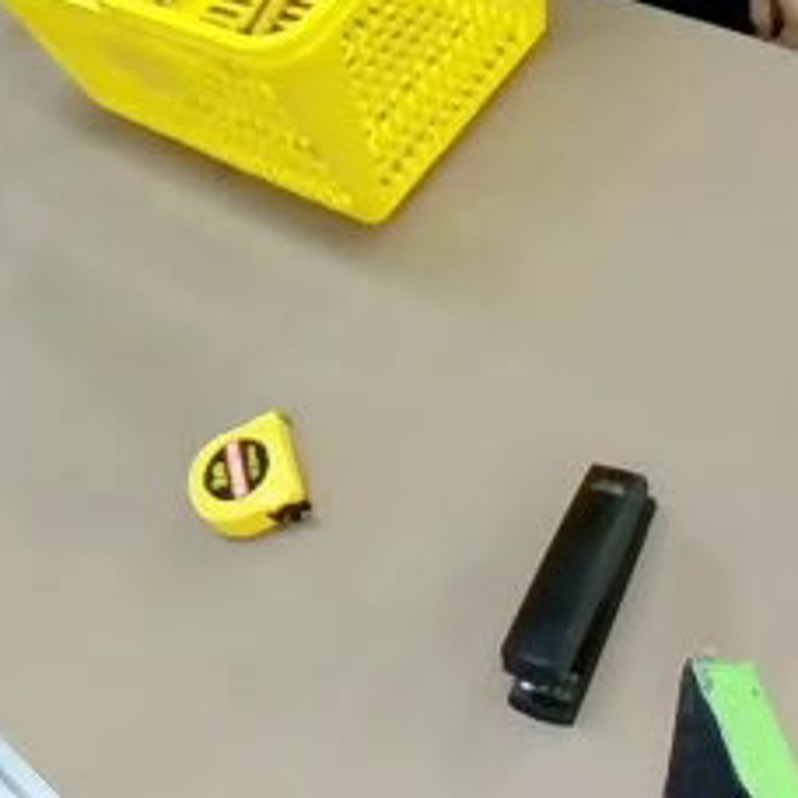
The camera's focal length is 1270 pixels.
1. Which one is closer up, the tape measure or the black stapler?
The black stapler
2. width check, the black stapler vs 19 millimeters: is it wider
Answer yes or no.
Yes
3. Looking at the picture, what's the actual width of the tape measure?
57 millimeters
